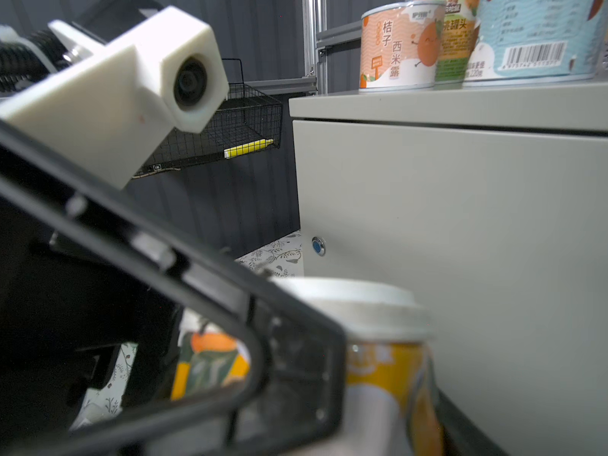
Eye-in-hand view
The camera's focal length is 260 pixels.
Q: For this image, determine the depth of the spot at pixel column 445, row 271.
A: 8.7 inches.
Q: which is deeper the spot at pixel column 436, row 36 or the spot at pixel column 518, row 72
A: The spot at pixel column 436, row 36.
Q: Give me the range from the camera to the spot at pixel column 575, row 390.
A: 6.9 inches.
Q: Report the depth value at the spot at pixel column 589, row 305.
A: 6.1 inches.
